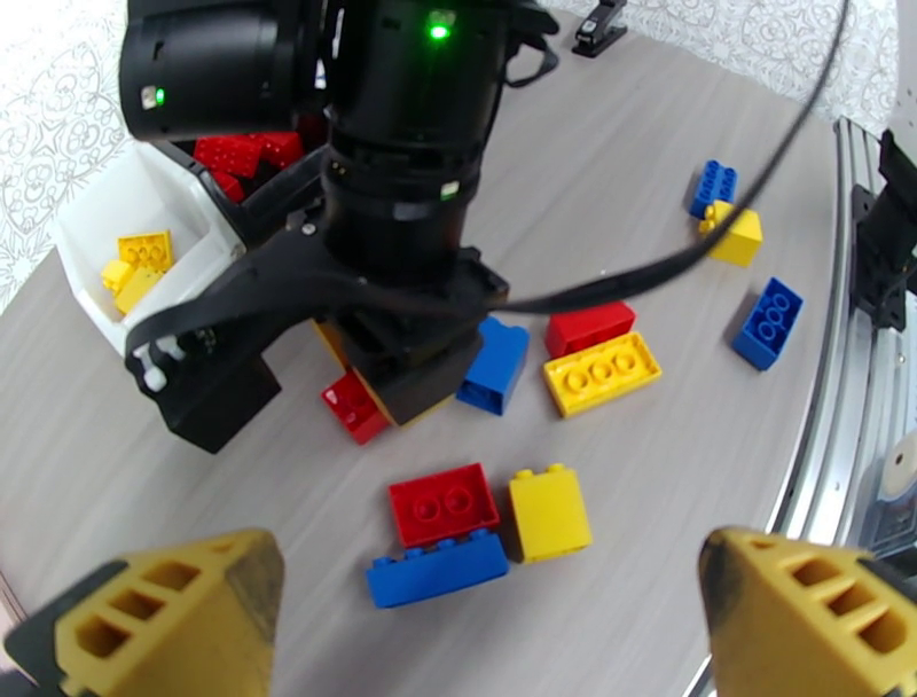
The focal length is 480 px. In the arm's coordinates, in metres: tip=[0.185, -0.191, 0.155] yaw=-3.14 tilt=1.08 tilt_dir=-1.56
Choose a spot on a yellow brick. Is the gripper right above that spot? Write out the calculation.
Yellow brick: at (549, 507)
Where the gripper would land: (492, 596)
Error right in the picture ≈ 0.027 m
Error up in the picture ≈ 0.040 m
Picture right, in the arm's axes = (cos(yaw), sin(yaw)) = (cos(-3.14), sin(-3.14)) = (-1.000, -0.002)
Picture up, in the arm's axes = (-sin(yaw), cos(yaw)) = (0.002, -1.000)
Move = error right × picture right + error up × picture up = 0.027 × (-1.000, -0.002) + 0.040 × (0.002, -1.000) = (-0.027, -0.040) m
New position = tip + move = (0.185, -0.191) + (-0.027, -0.040) = (0.158, -0.231) m
Length of the move = √((-0.027)² + (-0.040)²) = 0.048 m
Lined up (within 0.02 m)? 0.048 ≥ 0.02, so no
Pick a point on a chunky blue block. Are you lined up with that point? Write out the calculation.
Chunky blue block: at (453, 568)
Where the gripper would land: (492, 596)
Error right in the picture ≈ -0.017 m
Error up in the picture ≈ 0.012 m
Picture right, in the arm's axes = (cos(yaw), sin(yaw)) = (cos(-3.14), sin(-3.14)) = (-1.000, -0.002)
Picture up, in the arm's axes = (-sin(yaw), cos(yaw)) = (0.002, -1.000)
Move = error right × picture right + error up × picture up = -0.017 × (-1.000, -0.002) + 0.012 × (0.002, -1.000) = (0.017, -0.012) m
New position = tip + move = (0.185, -0.191) + (0.017, -0.012) = (0.202, -0.203) m
Length of the move = √(0.017² + (-0.012)²) = 0.021 m
Lined up (within 0.02 m)? 0.021 ≥ 0.02, so no
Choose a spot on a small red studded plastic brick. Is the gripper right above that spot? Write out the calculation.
Small red studded plastic brick: at (447, 504)
Where the gripper would land: (492, 596)
Error right in the picture ≈ -0.021 m
Error up in the picture ≈ 0.044 m
Picture right, in the arm's axes = (cos(yaw), sin(yaw)) = (cos(-3.14), sin(-3.14)) = (-1.000, -0.002)
Picture up, in the arm's axes = (-sin(yaw), cos(yaw)) = (0.002, -1.000)
Move = error right × picture right + error up × picture up = -0.021 × (-1.000, -0.002) + 0.044 × (0.002, -1.000) = (0.021, -0.044) m
New position = tip + move = (0.185, -0.191) + (0.021, -0.044) = (0.206, -0.235) m
Length of the move = √(0.021² + (-0.044)²) = 0.049 m
Lined up (within 0.02 m)? 0.049 ≥ 0.02, so no
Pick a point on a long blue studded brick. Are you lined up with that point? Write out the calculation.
Long blue studded brick: at (718, 182)
Where the gripper would land: (492, 596)
Error right in the picture ≈ 0.193 m
Error up in the picture ≈ 0.290 m
Picture right, in the arm's axes = (cos(yaw), sin(yaw)) = (cos(-3.14), sin(-3.14)) = (-1.000, -0.002)
Picture up, in the arm's axes = (-sin(yaw), cos(yaw)) = (0.002, -1.000)
Move = error right × picture right + error up × picture up = 0.193 × (-1.000, -0.002) + 0.290 × (0.002, -1.000) = (-0.192, -0.290) m
New position = tip + move = (0.185, -0.191) + (-0.192, -0.290) = (-0.007, -0.481) m
Length of the move = √((-0.192)² + (-0.290)²) = 0.348 m
Lined up (within 0.02 m)? 0.348 ≥ 0.02, so no
